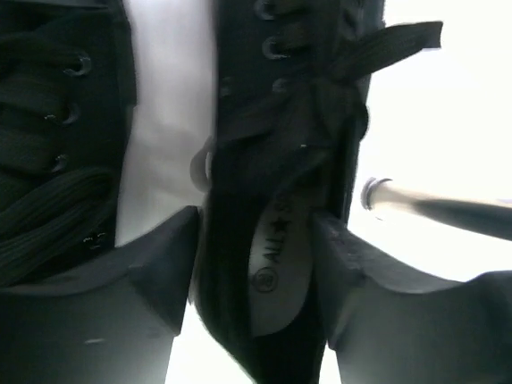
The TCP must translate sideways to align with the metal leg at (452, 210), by 9 cm to the right.
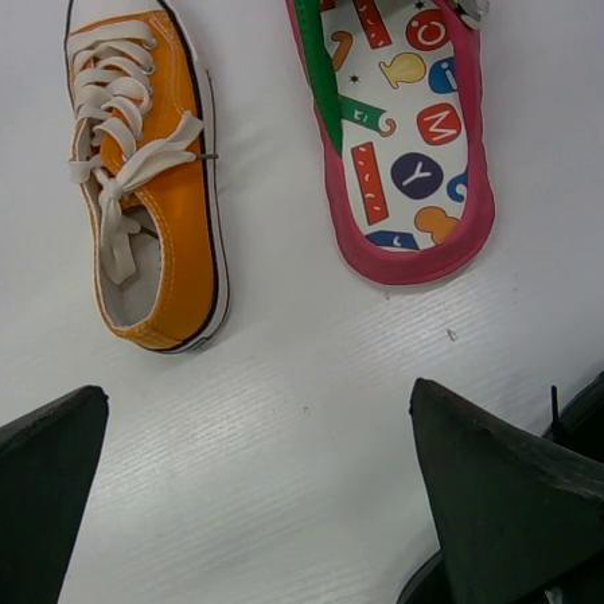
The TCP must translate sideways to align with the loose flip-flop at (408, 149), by 7 cm to the right.
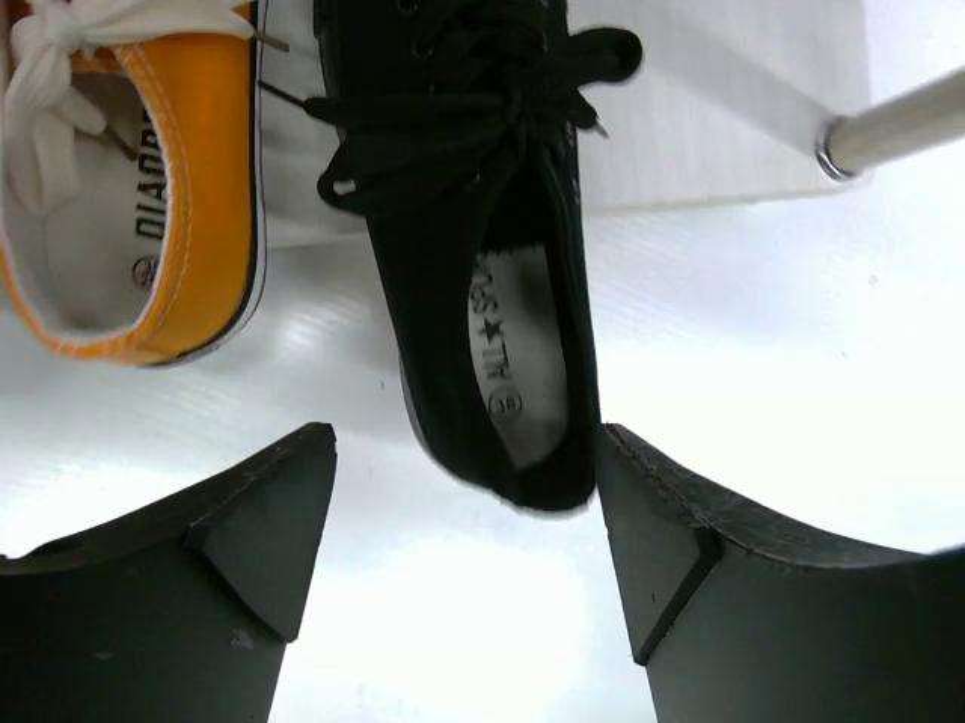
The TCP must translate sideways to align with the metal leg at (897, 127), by 18 cm to the right.
